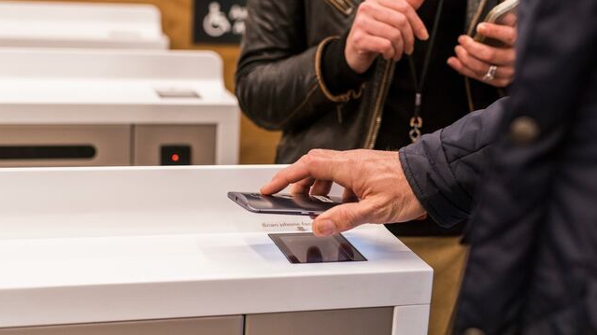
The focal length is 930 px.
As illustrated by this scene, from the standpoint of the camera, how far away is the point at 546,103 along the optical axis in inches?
21.3

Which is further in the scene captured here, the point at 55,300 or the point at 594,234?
the point at 55,300

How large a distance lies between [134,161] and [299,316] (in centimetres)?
70

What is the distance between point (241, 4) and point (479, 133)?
5.65ft

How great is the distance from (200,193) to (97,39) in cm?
113

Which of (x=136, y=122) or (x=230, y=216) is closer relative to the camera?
(x=230, y=216)

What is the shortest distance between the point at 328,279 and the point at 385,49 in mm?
330

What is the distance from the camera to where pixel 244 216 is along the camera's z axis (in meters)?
0.94

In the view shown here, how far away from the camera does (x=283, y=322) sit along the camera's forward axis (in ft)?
2.63

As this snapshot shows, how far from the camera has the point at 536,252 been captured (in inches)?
22.4

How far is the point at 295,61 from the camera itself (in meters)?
1.16

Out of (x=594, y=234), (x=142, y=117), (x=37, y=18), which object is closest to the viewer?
(x=594, y=234)

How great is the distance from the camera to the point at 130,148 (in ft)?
4.72

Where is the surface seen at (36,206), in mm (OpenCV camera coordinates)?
(-254, 38, 904)

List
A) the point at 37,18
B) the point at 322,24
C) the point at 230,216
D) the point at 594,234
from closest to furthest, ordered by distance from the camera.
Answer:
the point at 594,234 < the point at 230,216 < the point at 322,24 < the point at 37,18

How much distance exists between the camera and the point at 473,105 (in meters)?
1.12

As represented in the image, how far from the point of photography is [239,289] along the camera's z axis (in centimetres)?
78

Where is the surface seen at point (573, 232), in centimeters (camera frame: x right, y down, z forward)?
(16, 4, 55)

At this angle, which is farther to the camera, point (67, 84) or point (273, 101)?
point (67, 84)

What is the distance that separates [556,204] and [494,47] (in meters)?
0.54

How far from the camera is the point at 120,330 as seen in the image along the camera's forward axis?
762mm

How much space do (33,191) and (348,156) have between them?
308 mm

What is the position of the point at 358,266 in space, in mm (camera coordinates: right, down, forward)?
(54, 89, 827)
